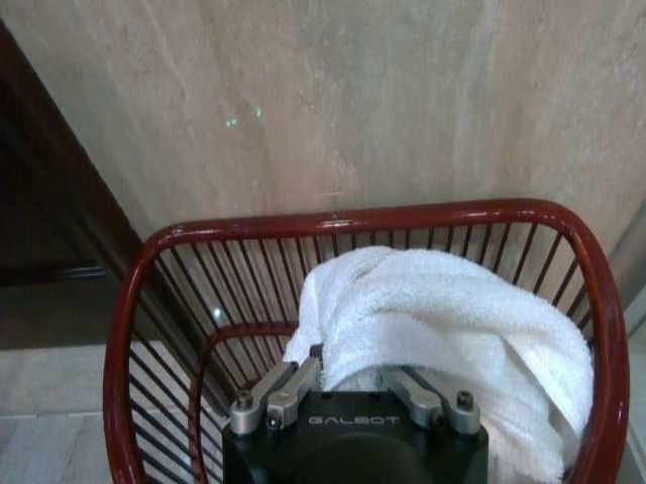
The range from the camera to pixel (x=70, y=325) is 66 cm.
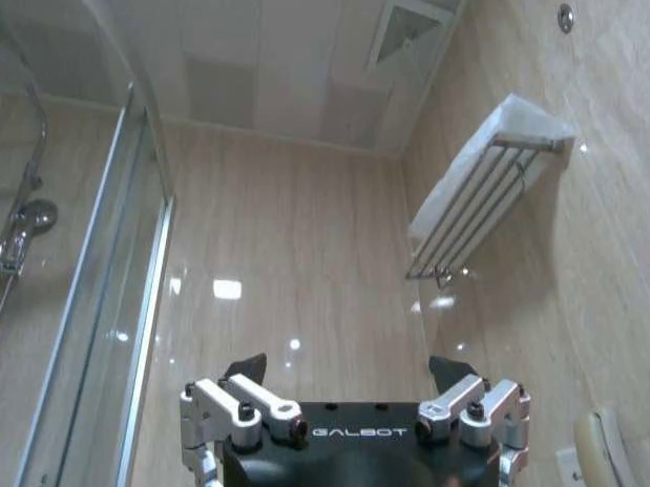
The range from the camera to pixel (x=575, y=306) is 78 cm.
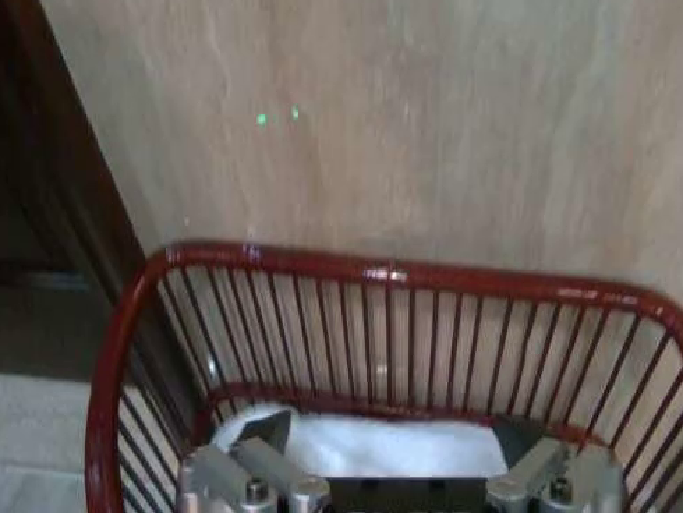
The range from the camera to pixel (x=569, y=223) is 27 cm.
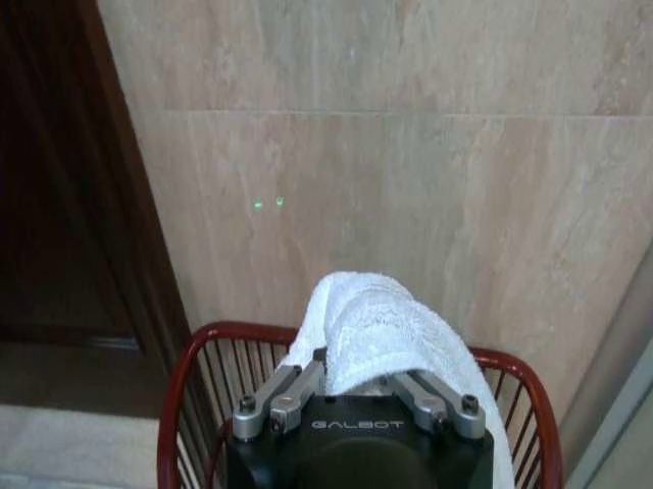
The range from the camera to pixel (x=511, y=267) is 31 cm.
